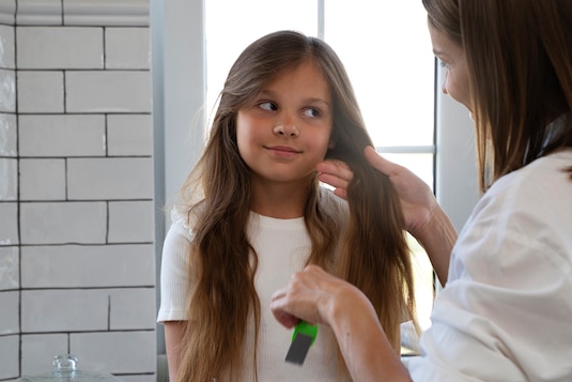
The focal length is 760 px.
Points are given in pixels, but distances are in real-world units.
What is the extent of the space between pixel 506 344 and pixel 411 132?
104 cm

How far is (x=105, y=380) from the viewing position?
4.15 feet

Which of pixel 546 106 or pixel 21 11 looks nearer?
pixel 546 106

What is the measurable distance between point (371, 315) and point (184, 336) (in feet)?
1.81

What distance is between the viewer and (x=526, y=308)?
0.78 meters

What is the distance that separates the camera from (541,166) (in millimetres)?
836

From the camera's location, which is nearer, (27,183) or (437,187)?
(27,183)

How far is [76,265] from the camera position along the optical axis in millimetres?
1505

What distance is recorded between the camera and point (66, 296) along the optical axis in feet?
4.94

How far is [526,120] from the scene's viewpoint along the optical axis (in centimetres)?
89

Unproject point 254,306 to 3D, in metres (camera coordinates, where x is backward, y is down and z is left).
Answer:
(-1.38, 0.21, 0.06)

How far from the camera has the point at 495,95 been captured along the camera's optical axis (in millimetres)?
896

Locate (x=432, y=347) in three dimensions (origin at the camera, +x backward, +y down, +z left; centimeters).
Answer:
(-84, 17, -16)

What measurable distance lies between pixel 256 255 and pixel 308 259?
0.32ft

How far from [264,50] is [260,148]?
184mm

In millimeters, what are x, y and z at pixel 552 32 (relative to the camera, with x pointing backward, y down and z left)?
(-866, -180, -303)

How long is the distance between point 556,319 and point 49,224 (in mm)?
1031

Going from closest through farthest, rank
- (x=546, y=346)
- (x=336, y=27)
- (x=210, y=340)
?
1. (x=546, y=346)
2. (x=210, y=340)
3. (x=336, y=27)

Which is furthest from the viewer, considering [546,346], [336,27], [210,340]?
[336,27]

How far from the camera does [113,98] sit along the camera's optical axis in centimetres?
150

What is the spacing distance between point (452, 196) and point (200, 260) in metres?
0.67

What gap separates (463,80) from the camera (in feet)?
3.25

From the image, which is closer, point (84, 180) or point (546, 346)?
point (546, 346)
